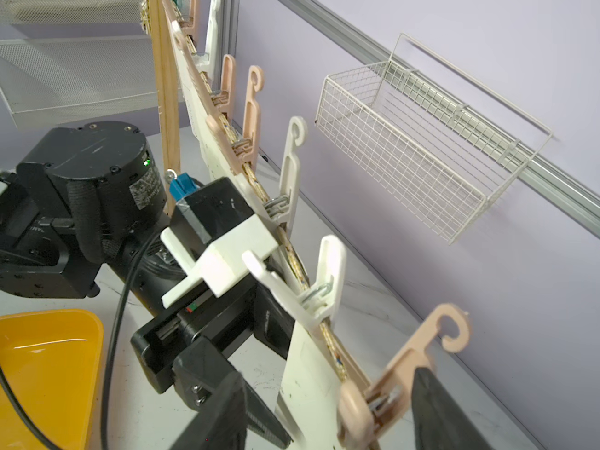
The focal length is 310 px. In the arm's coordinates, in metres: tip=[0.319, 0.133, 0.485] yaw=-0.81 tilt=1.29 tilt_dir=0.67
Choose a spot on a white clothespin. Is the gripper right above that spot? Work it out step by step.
White clothespin: at (314, 305)
Where the gripper would land: (278, 445)
Offset right in the image: about 0.000 m
Offset up in the image: about 0.038 m
Image right, in the arm's axes = (cos(yaw), sin(yaw)) = (cos(-0.81), sin(-0.81)) = (0.689, -0.724)
Image up, in the arm's axes = (-sin(yaw), cos(yaw)) = (0.724, 0.689)
Move = offset right * image right + offset up * image up = 0.000 * (0.689, -0.724) + 0.038 * (0.724, 0.689) = (0.028, 0.026) m
New position = tip + move = (0.319, 0.133) + (0.028, 0.026) = (0.347, 0.159) m
Length of the move = sqrt(0.028^2 + 0.026^2) = 0.038 m
Lined up (within 0.02 m)? 0.038 >= 0.02, so no
